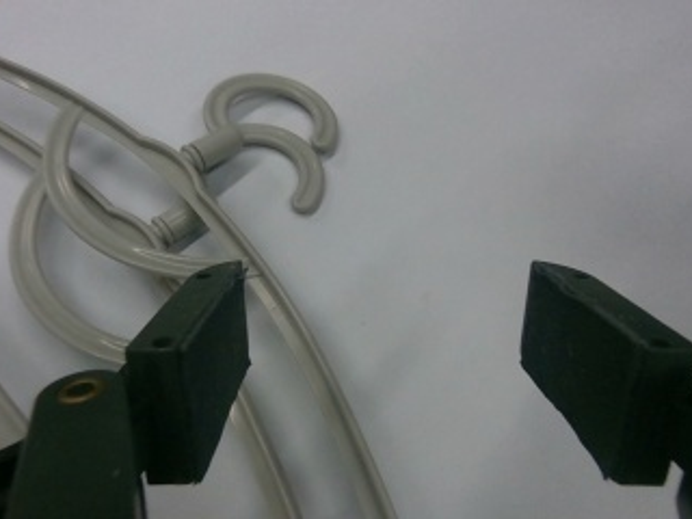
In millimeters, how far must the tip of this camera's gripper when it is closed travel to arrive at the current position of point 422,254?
99

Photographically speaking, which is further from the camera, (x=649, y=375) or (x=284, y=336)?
(x=284, y=336)

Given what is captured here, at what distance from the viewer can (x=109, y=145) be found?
0.23 meters

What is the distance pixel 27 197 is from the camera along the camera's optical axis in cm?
20.5

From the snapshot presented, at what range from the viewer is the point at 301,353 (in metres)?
0.18

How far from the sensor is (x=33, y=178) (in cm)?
20.8

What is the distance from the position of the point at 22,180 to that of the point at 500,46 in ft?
0.89

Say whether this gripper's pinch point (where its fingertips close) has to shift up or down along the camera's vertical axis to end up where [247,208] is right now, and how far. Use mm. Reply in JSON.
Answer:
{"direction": "up", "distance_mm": 31}

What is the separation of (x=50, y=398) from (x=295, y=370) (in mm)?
121

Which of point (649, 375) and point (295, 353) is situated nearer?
point (649, 375)

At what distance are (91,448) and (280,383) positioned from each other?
0.12 m

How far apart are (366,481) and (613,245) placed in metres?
0.15

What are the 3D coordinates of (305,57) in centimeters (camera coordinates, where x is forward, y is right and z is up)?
(27.0, -2.3, 11.6)

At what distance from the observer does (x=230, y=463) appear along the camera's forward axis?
0.16m

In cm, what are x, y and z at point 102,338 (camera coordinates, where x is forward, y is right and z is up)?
(17.7, -9.2, -3.0)

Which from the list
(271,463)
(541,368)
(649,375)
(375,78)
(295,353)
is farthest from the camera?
(375,78)

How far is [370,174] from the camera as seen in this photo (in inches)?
9.06

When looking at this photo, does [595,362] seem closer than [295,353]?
Yes

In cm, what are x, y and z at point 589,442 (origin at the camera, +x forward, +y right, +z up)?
(7.8, 4.1, -3.1)

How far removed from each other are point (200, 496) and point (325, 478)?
0.139ft

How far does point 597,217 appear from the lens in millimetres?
225

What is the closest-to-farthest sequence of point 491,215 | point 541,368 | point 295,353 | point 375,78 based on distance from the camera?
point 541,368
point 295,353
point 491,215
point 375,78

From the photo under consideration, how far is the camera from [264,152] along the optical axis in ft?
0.76

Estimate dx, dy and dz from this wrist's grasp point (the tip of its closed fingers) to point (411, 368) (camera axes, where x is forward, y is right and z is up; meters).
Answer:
(0.069, 0.016, -0.035)

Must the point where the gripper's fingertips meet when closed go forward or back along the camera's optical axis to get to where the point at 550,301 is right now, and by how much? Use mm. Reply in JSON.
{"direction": "back", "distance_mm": 22}

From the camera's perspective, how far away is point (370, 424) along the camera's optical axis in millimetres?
172

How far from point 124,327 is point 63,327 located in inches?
0.84
